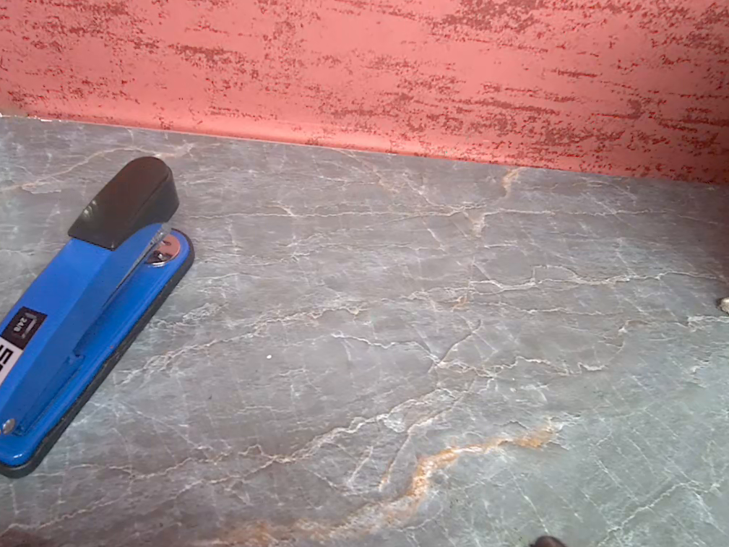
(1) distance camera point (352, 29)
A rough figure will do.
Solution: 16 in
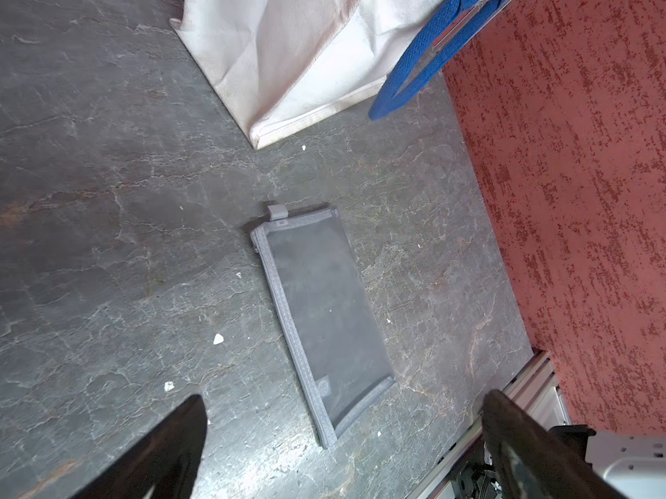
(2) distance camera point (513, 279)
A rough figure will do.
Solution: 26 in
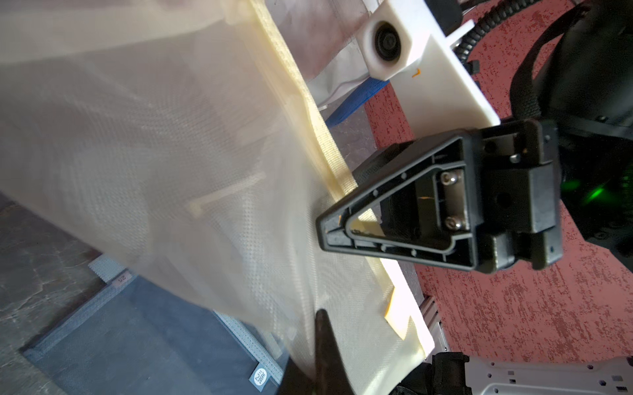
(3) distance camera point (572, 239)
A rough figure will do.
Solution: 20 in
